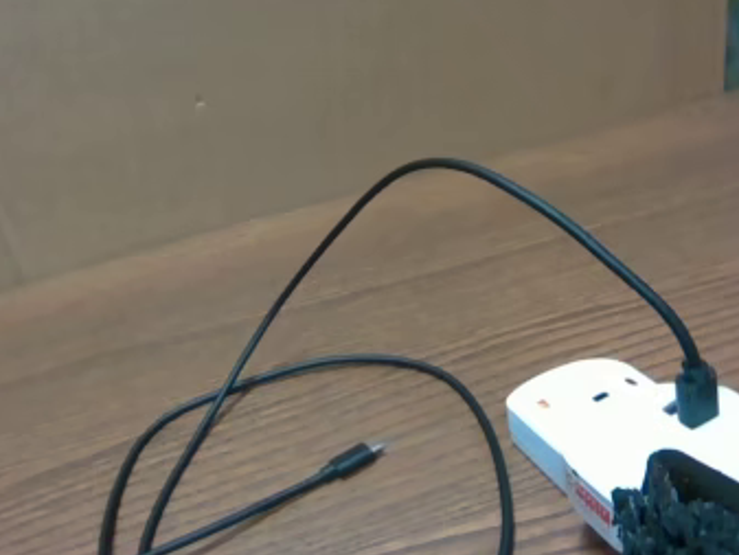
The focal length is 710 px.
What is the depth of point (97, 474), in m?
0.385
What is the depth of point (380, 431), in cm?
36.5
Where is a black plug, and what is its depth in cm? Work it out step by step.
Pixel: (694, 384)
Edges: (697, 363), (697, 426)
Span in pixels = 426 - 363 = 63 px
Physical span ≈ 2.4 cm
Depth = focal length * physical span / span in pixels = 710 * 2.4 / 63 = 27.0 cm
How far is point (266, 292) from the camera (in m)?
0.519
